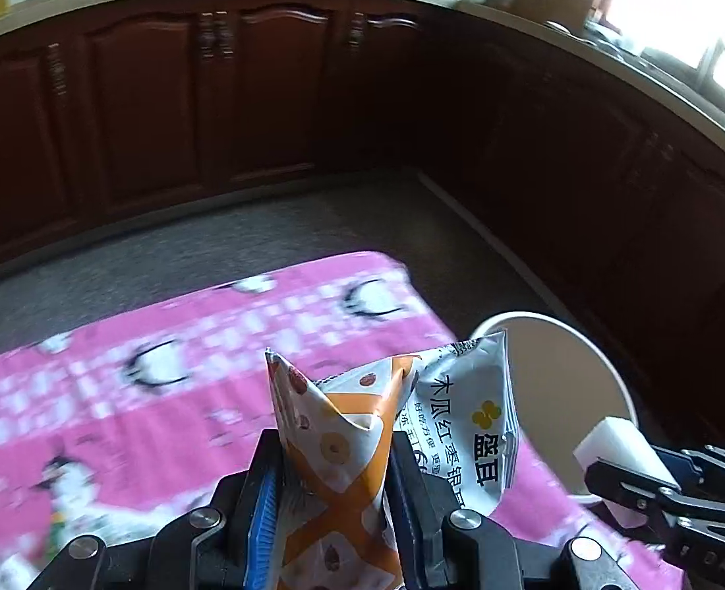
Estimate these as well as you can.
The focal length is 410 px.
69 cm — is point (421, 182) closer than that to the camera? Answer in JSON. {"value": false}
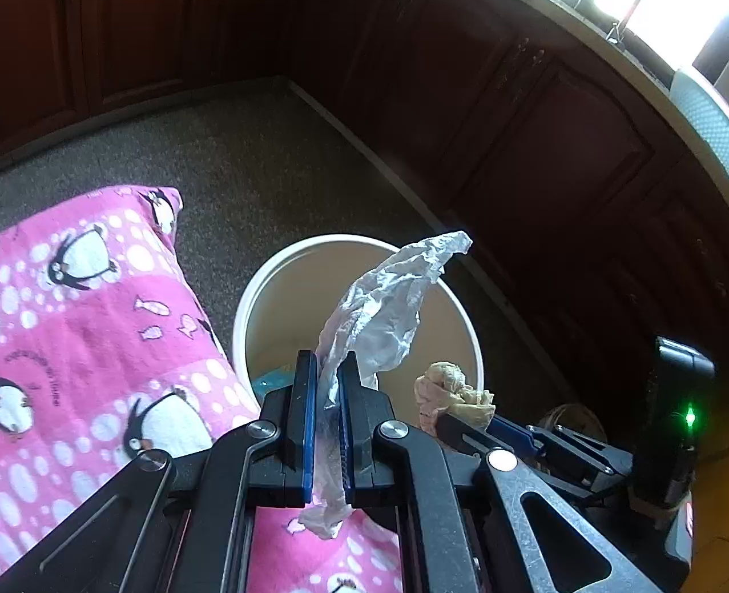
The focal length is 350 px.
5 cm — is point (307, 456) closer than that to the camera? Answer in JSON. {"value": false}
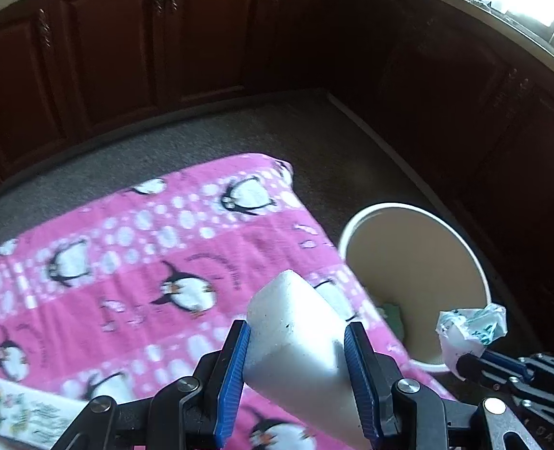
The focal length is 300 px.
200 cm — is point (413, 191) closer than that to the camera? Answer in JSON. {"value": true}
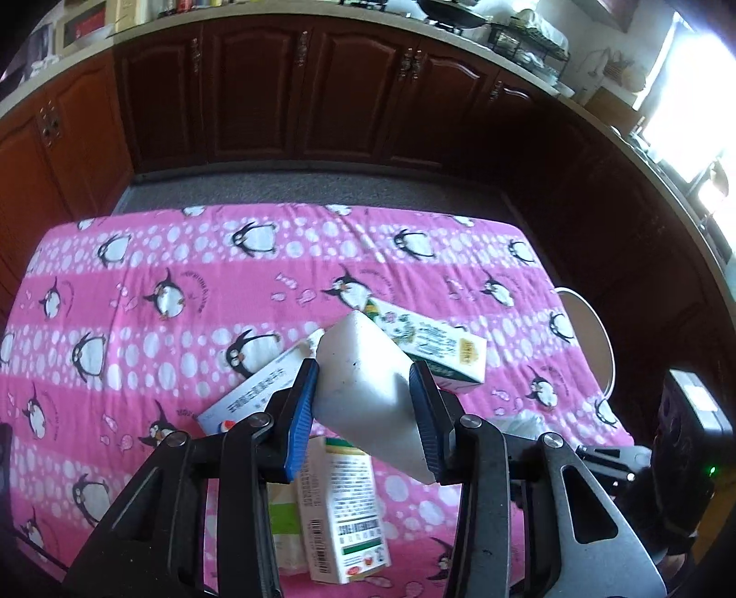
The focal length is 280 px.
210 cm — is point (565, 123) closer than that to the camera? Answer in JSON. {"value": true}
